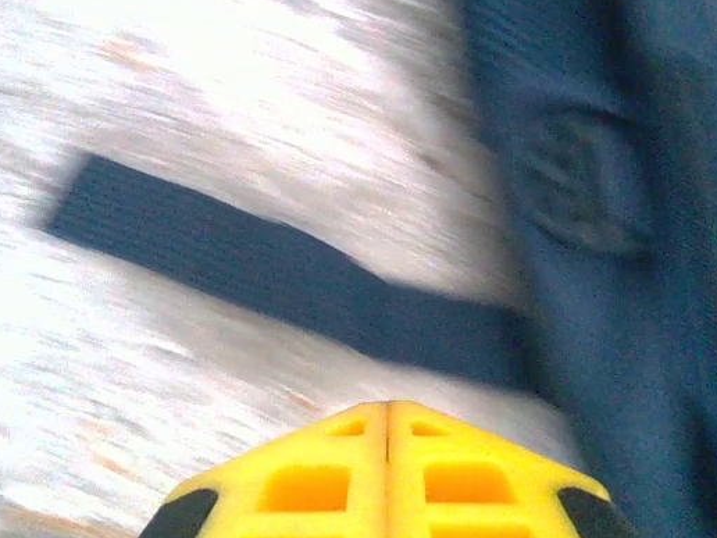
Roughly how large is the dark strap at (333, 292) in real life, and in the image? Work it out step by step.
True span ~ 13.6 cm
Endpoints: (68, 192), (519, 362)
Span in the image = sqrt((519 - 68)**2 + (362 - 192)**2) = 482 px
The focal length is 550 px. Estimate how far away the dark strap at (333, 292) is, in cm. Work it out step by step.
Depth = focal length * true span / span in the image = 550 * 13.6 / 482 = 15.5 cm
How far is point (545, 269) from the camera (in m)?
0.136
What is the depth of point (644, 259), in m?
0.132
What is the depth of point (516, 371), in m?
0.158
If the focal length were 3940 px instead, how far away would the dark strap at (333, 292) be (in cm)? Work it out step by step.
Depth = focal length * true span / span in the image = 3940 * 13.6 / 482 = 111.2 cm
